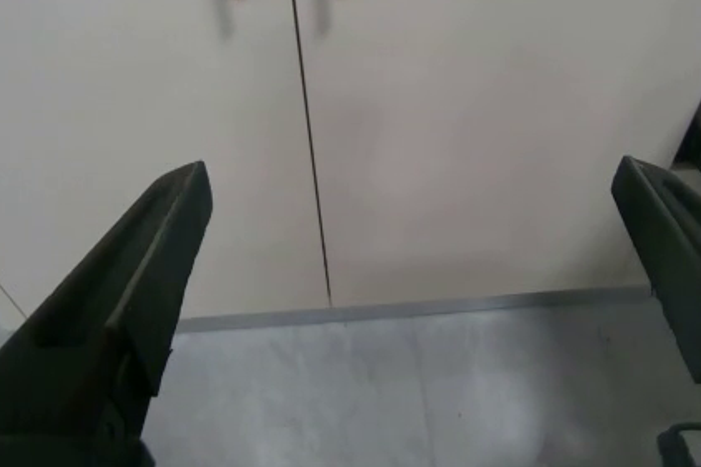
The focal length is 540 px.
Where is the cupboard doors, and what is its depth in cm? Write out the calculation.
Pixel: (510, 97)
Edges: (309, 100), (698, 100)
Size in the image = 698 - 309 = 389 px
Actual size ≈ 40.8 cm
Distance = focal length × actual size / size in the image = 540 × 40.8 / 389 = 56.6 cm
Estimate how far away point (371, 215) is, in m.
0.652
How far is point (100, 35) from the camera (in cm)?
46.1
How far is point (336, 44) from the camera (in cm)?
48.8
